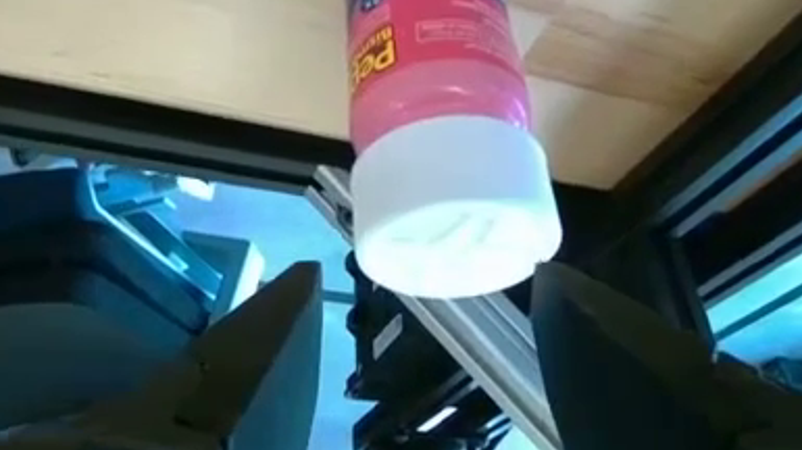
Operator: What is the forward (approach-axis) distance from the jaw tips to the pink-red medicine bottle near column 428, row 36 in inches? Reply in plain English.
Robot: The pink-red medicine bottle near column 428, row 36: 1.8 inches.
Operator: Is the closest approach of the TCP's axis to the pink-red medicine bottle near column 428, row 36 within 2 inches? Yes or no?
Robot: yes
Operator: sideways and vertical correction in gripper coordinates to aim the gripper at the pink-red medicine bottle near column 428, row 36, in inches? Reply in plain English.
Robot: Shift 0.1 inches right and 1.3 inches up.
